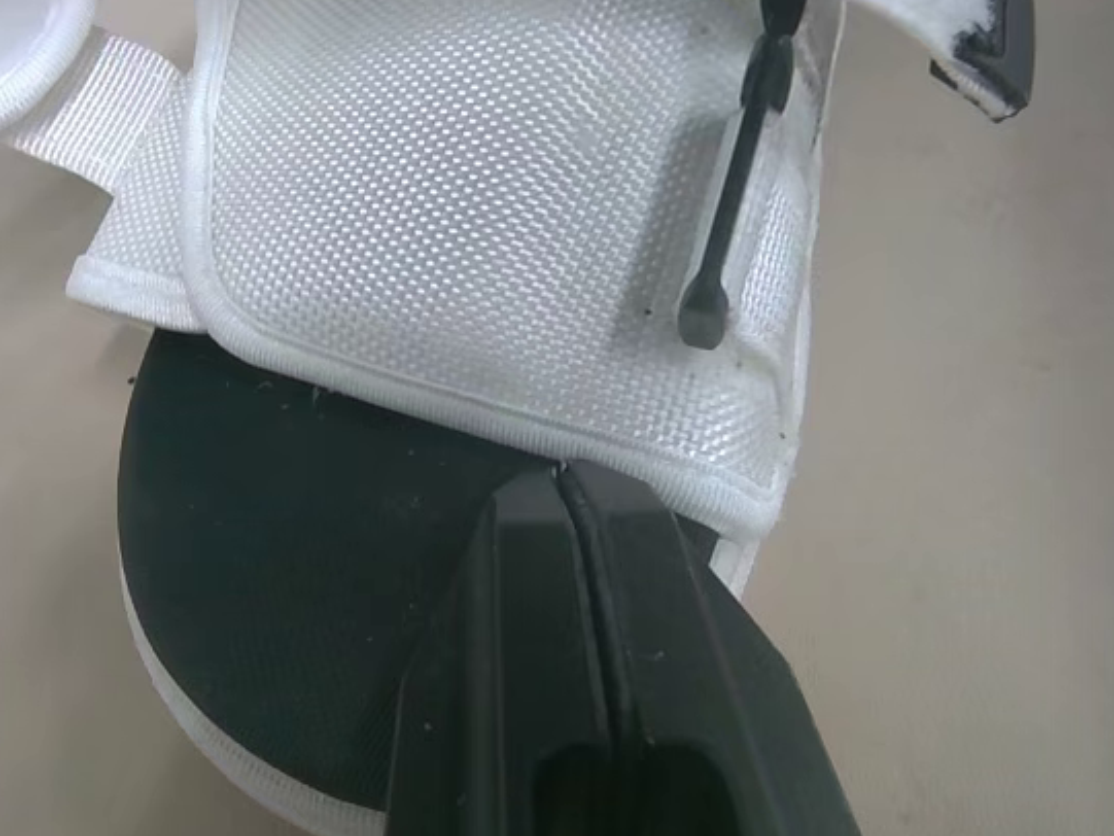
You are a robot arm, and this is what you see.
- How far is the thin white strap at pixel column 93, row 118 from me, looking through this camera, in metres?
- I'd estimate 0.126 metres.
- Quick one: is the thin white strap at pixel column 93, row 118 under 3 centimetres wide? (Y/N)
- Y
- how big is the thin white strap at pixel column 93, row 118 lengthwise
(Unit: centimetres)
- Best guess, 2.3 centimetres.
